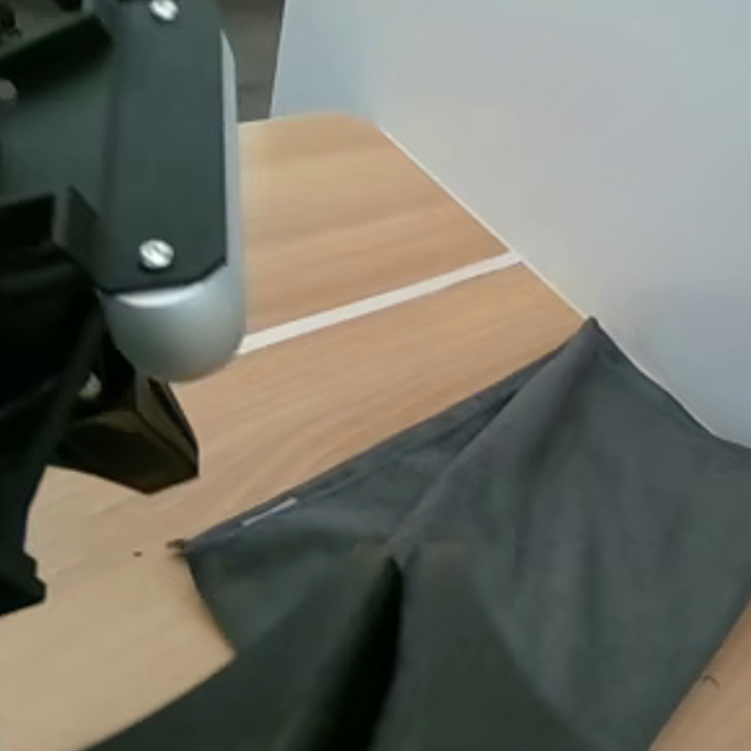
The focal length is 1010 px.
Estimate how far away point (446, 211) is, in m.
0.77
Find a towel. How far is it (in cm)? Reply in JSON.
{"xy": [581, 501], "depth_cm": 57.3}
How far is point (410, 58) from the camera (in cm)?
79.3
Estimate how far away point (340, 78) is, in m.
0.87
